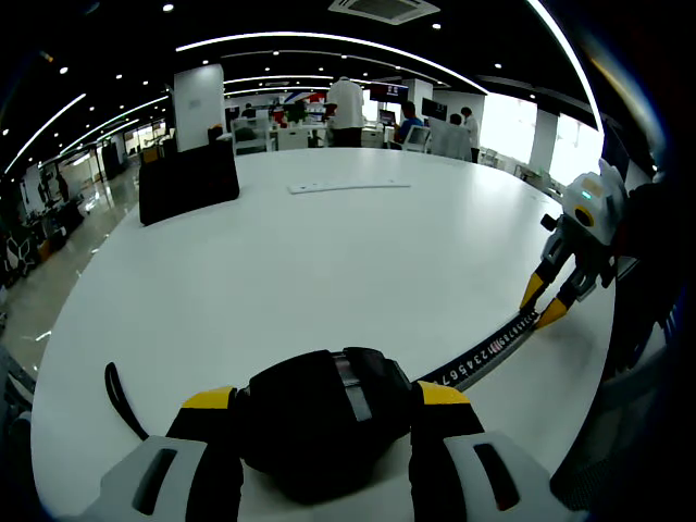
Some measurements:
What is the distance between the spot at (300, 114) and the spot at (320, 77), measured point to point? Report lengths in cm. 324.5 centimetres
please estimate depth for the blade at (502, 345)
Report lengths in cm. 16.8 centimetres
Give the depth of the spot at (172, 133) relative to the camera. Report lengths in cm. 345.3 centimetres
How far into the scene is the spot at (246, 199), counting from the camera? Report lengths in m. 0.426 metres
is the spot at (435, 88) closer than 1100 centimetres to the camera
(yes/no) Yes
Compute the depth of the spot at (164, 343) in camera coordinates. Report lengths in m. 0.166 metres
